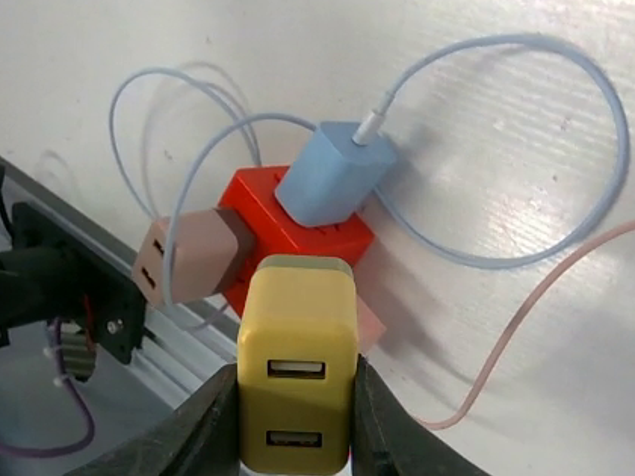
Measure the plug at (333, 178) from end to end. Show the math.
Physical span ≈ 4.5 cm
Edges: (302, 225), (356, 144)
Span in pixels = √((356 - 302)² + (225 - 144)²) = 97 px
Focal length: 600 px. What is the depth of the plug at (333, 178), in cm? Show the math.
Depth = focal length · physical span / span in pixels = 600 · 4.5 / 97 = 27.8 cm
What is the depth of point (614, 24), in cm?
22.0
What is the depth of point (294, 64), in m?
0.320
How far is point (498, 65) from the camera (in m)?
0.251
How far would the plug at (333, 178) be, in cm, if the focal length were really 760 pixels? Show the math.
Depth = focal length · physical span / span in pixels = 760 · 4.5 / 97 = 35.3 cm
